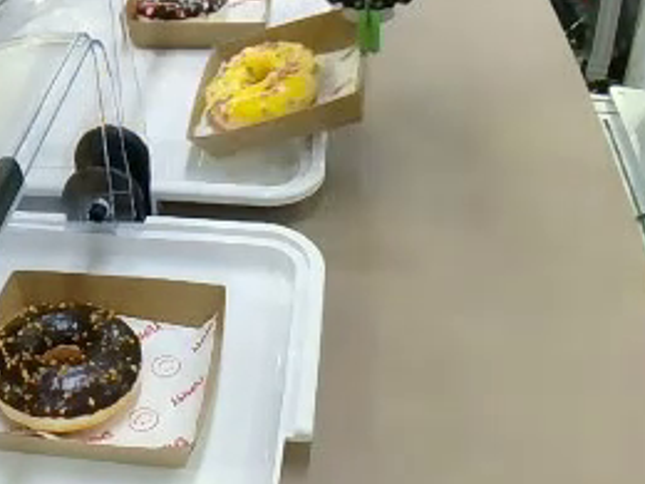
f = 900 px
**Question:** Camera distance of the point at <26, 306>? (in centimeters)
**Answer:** 57

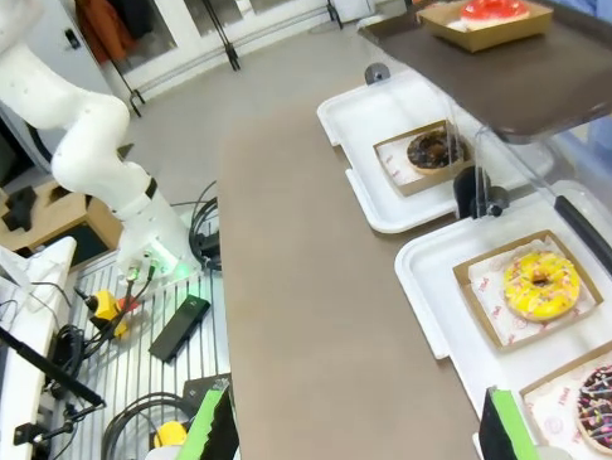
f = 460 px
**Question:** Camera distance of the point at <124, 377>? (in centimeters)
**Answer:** 86

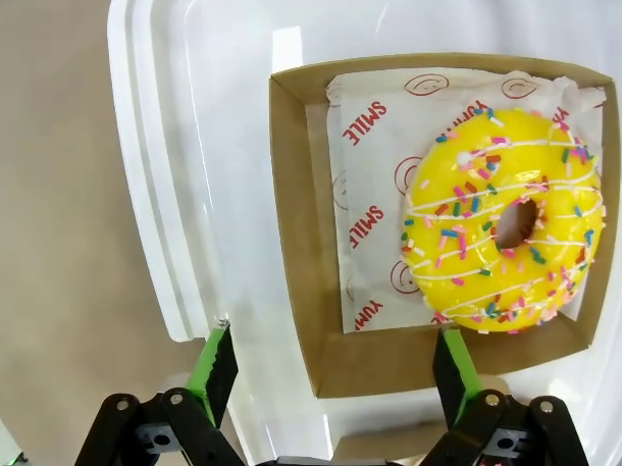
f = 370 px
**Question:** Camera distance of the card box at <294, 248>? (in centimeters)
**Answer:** 14

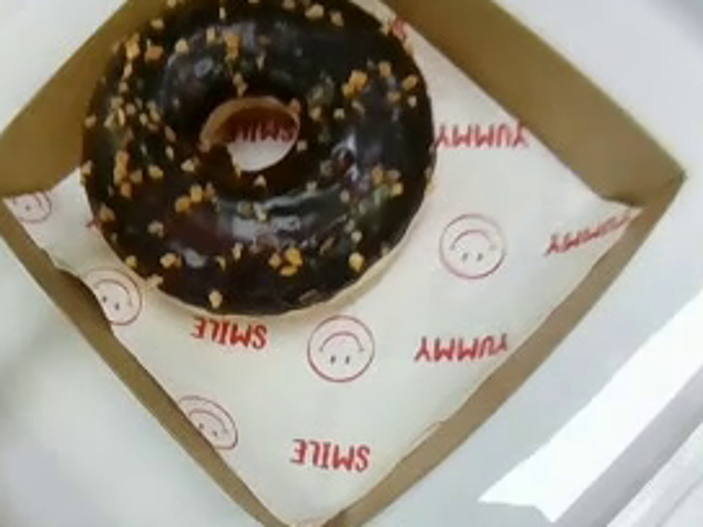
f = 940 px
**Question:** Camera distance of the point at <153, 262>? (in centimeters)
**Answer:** 23

